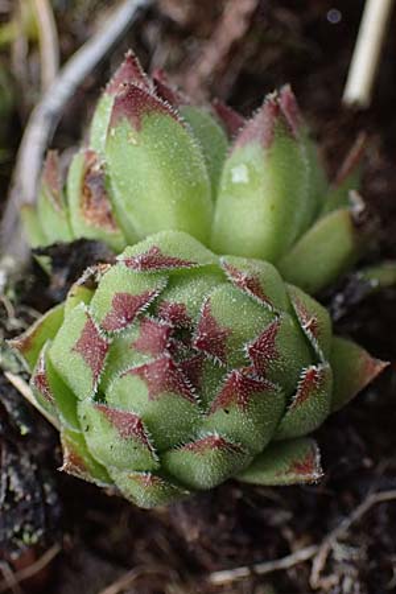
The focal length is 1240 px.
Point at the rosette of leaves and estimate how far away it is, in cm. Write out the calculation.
Pixel: (190, 371)
Opposite edges: (27, 363), (370, 379)
Size in pixels = √((370 - 27)² + (379 - 363)²) = 343 px
True size ≈ 2.3 cm
Depth = focal length × true size / size in pixels = 1240 × 2.3 / 343 = 8.3 cm
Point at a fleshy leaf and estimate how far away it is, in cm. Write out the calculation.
Pixel: (262, 189)
Opposite edges: (250, 256), (276, 97)
Size in pixels = √((276 - 250)² + (256 - 97)²) = 161 px
True size ≈ 1.2 cm
Depth = focal length × true size / size in pixels = 1240 × 1.2 / 161 = 9.2 cm
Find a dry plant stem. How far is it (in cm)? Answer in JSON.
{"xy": [263, 566], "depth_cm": 10.3}
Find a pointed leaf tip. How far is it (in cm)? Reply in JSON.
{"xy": [137, 107], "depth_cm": 8.9}
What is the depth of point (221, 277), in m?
0.086
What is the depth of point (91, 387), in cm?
8.4
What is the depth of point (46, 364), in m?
0.085
